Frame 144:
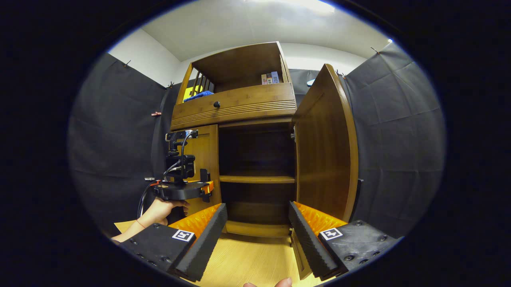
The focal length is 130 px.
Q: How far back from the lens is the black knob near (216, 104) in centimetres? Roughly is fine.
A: 45cm.
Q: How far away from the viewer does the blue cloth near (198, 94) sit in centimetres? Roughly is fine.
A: 54cm.
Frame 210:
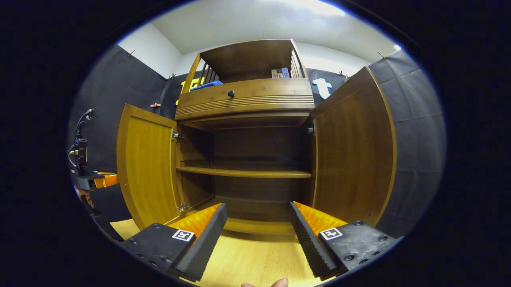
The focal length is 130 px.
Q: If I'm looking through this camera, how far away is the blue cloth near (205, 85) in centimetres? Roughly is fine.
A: 50cm.
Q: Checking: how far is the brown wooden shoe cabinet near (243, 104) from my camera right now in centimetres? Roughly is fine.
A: 42cm.
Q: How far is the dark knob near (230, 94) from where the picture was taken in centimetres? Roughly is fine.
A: 41cm.
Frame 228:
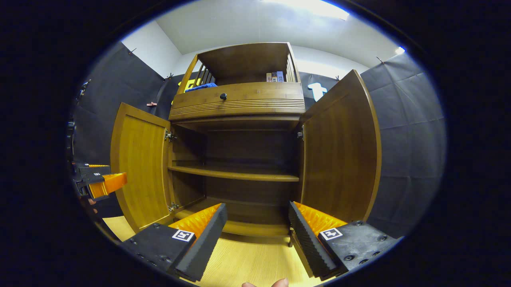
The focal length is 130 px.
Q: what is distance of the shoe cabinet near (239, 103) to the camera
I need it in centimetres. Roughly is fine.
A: 43cm.
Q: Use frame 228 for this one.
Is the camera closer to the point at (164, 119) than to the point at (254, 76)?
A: Yes.
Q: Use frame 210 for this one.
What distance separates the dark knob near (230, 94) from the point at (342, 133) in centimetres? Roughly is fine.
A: 38cm.
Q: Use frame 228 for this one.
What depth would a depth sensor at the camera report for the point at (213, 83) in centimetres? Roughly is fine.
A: 51cm.
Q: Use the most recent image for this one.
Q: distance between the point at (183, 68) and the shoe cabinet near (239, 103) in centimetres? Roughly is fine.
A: 141cm.
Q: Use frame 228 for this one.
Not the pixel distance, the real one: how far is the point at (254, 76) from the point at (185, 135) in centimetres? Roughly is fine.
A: 71cm.
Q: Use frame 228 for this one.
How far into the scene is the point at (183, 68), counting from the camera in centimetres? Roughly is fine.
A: 110cm.
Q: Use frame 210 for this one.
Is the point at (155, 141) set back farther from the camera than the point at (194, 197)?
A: No.
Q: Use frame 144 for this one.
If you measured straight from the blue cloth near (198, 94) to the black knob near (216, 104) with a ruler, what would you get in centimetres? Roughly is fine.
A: 20cm.
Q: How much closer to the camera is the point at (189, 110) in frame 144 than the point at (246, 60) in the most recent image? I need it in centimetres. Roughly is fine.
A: 17cm.
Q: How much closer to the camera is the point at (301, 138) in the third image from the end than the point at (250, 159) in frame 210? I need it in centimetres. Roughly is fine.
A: 42cm.
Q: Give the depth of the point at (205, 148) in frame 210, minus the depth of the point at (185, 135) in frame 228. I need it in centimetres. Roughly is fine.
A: 12cm.
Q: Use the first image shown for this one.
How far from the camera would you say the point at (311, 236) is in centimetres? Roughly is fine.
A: 7cm.
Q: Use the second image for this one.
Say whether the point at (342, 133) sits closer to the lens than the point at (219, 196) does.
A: Yes.
